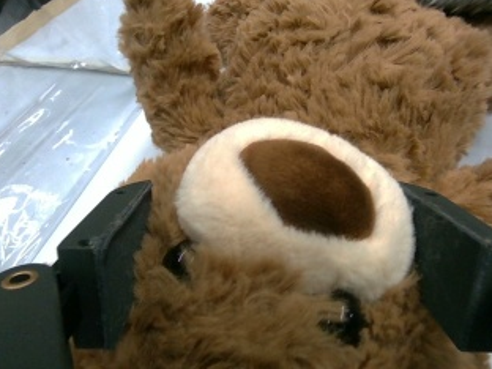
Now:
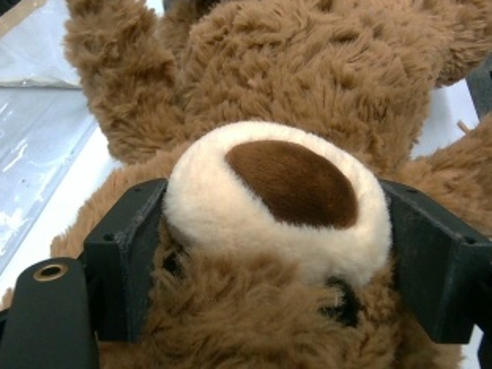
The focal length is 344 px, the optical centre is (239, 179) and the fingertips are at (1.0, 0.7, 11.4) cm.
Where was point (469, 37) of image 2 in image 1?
out of view
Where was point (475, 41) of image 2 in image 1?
out of view
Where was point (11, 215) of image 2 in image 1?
[53, 192]
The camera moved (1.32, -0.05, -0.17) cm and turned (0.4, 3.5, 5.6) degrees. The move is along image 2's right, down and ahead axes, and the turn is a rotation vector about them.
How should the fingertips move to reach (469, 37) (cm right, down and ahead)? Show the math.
Match in image 1: out of view, so can't triangulate
Depth ~ 19.7 cm
Right of the camera ~ 13.3 cm
Down from the camera ~ -8.3 cm
Offset = (right, down, depth) - fingertips = (13.3, -8.3, 19.7) - (1.0, 0.7, 11.4) = (12.3, -9.0, 8.3) cm
Would the fingertips close on that exact spot? no
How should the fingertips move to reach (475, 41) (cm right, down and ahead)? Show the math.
Match in image 1: out of view, so can't triangulate
Depth ~ 19.7 cm
Right of the camera ~ 13.7 cm
Down from the camera ~ -8.0 cm
Offset = (right, down, depth) - fingertips = (13.7, -8.0, 19.7) - (1.0, 0.7, 11.4) = (12.7, -8.7, 8.3) cm
Would the fingertips close on that exact spot? no
